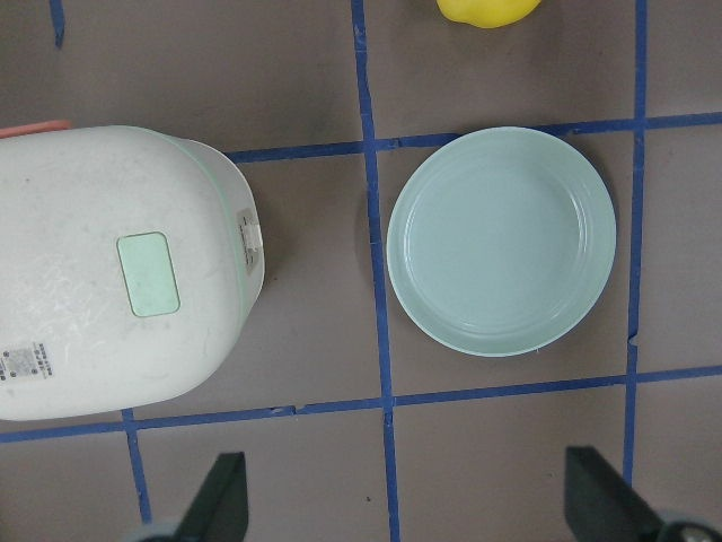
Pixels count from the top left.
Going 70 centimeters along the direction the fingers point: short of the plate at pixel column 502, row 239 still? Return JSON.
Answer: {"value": false}
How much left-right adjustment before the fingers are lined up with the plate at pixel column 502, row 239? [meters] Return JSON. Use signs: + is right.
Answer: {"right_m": 0.111}
